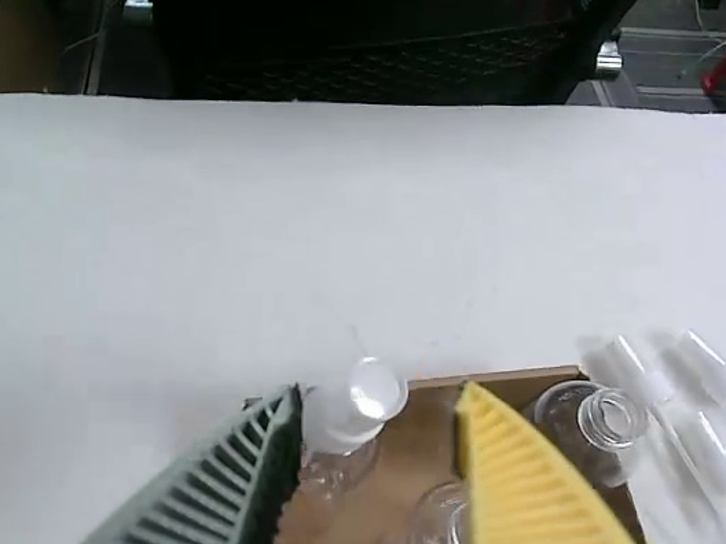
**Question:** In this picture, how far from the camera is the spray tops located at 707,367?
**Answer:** 34.2 centimetres

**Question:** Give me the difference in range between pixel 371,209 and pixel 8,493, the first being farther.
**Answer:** 8.6 centimetres

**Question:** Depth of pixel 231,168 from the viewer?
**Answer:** 35.3 centimetres

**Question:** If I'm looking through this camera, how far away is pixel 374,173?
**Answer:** 36.8 centimetres

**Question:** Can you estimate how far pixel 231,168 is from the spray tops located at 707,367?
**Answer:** 28.0 centimetres

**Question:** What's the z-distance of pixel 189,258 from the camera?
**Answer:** 32.8 centimetres

